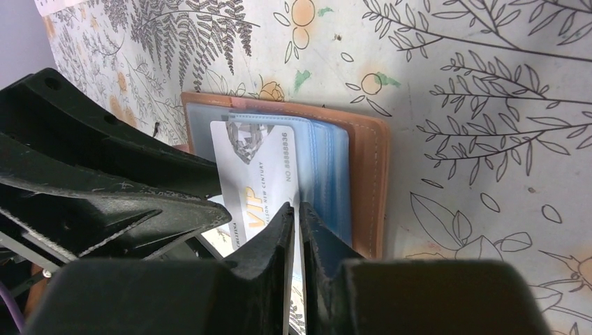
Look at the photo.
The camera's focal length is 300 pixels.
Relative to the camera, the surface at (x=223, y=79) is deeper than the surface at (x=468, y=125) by 8.3 cm.
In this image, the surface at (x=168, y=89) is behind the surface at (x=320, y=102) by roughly 9.7 cm.
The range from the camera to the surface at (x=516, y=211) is 9.2 cm.
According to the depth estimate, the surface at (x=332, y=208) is 13.1 cm from the camera.
